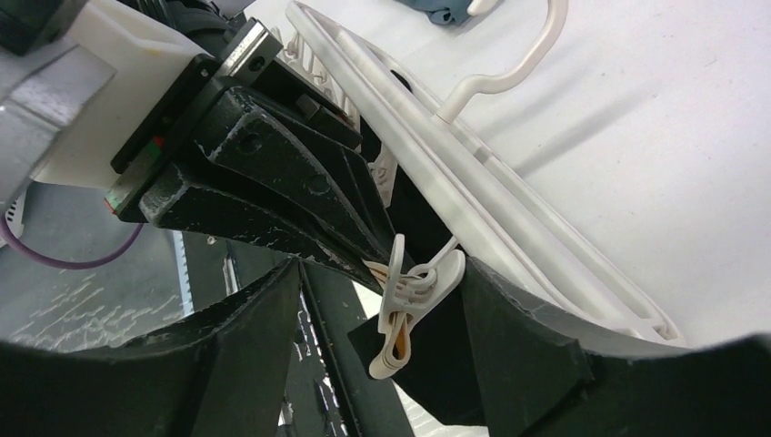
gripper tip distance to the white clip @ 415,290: 1.8 centimeters
